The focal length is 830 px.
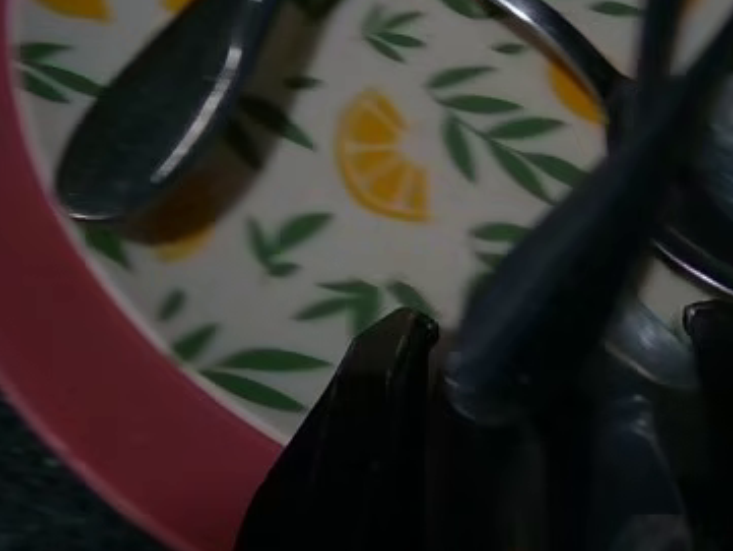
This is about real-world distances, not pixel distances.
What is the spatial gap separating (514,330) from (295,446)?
31 mm

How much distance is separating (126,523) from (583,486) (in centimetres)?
5.7

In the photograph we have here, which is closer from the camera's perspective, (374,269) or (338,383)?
(338,383)

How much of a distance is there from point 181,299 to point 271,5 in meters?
0.042

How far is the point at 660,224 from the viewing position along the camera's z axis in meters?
0.113

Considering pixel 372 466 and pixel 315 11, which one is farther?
pixel 315 11

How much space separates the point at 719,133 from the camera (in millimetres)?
116

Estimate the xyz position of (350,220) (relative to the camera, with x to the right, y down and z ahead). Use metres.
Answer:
(-0.002, -0.008, 0.126)

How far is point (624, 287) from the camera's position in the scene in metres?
0.108

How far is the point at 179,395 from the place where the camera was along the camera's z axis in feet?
0.362

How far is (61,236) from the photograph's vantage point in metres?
0.115

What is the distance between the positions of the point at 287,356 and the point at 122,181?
3.1 cm

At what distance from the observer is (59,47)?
0.126 meters

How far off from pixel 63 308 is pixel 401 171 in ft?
0.167

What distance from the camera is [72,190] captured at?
11.2 cm

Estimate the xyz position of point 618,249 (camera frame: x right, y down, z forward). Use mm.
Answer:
(33, -3, 107)

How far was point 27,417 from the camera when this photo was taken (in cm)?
10.7

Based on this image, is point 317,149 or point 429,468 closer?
point 429,468

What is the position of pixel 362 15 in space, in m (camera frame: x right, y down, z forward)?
(-0.001, -0.043, 0.137)

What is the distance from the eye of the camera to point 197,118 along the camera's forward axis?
11.0 cm
